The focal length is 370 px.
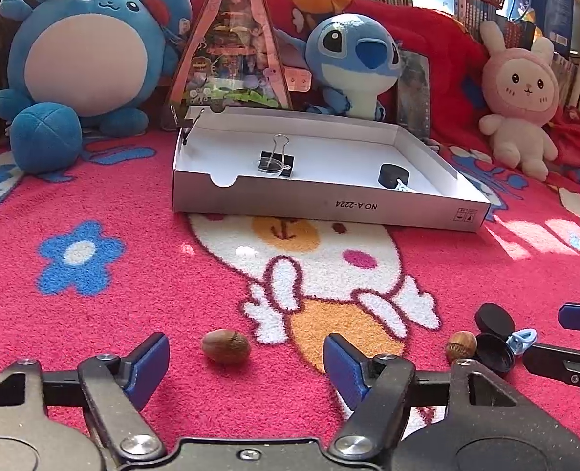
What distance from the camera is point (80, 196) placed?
0.892 feet

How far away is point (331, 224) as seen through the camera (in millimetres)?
299

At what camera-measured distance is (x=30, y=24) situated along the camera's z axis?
286 mm

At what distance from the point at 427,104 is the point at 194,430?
2.052 ft

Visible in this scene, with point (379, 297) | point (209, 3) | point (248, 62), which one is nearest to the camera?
point (379, 297)

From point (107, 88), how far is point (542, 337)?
19.48 inches

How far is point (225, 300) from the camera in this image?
0.686ft

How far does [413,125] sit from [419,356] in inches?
19.45

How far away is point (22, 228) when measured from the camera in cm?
22.3

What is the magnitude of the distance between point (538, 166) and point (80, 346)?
2.334 ft

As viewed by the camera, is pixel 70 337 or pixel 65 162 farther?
pixel 65 162

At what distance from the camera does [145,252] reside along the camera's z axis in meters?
0.231

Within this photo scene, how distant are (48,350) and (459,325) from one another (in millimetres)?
252

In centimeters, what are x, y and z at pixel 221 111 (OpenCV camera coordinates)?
(-8.6, -16.3, 45.1)

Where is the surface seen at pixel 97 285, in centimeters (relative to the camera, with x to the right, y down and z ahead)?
(-11.5, 3.0, 19.7)

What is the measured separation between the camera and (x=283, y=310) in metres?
0.210

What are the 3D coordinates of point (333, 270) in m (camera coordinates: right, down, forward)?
(0.030, 0.024, 0.249)

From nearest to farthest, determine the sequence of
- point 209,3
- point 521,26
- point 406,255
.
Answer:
point 406,255 < point 209,3 < point 521,26

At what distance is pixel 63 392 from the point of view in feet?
0.261

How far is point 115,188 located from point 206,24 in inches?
9.68

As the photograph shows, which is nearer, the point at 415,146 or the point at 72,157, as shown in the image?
the point at 72,157

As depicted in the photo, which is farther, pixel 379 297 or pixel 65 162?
pixel 65 162

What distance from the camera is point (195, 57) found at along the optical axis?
0.424 m
